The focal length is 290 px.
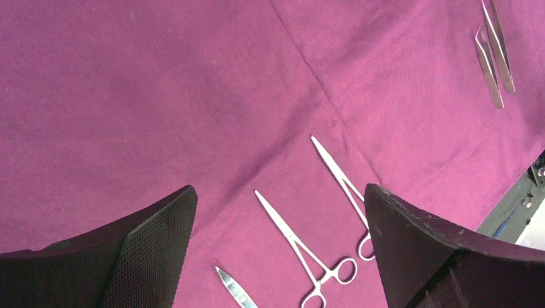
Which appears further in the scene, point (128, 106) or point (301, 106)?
point (301, 106)

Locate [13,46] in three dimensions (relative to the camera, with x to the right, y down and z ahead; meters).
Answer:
(-0.143, -0.059, 0.162)

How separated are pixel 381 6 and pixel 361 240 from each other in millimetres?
230

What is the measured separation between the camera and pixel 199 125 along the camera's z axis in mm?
212

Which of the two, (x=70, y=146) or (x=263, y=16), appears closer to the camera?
(x=70, y=146)

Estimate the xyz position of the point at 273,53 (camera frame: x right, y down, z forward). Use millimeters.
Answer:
(1, -78, 226)

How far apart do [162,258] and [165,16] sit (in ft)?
0.512

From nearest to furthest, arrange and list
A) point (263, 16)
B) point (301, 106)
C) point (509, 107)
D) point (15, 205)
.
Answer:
point (15, 205)
point (263, 16)
point (301, 106)
point (509, 107)

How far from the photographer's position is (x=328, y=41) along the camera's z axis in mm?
244

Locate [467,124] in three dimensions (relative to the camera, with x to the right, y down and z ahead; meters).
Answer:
(0.238, -0.036, 0.344)

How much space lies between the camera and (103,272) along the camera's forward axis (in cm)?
7.2

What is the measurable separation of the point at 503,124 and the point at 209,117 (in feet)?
1.284

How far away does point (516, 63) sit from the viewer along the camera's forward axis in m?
0.364

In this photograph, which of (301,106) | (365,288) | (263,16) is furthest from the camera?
(365,288)

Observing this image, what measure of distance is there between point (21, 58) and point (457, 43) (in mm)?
381

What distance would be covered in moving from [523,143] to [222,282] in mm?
448

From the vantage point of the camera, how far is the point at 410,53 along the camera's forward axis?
285mm

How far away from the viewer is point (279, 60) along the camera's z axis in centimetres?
22.8

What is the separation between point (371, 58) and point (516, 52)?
246mm

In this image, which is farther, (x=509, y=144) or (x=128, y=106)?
(x=509, y=144)

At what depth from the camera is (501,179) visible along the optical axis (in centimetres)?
39.5

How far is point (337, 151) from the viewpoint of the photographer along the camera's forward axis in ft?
0.880

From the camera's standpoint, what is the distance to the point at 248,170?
9.23 inches
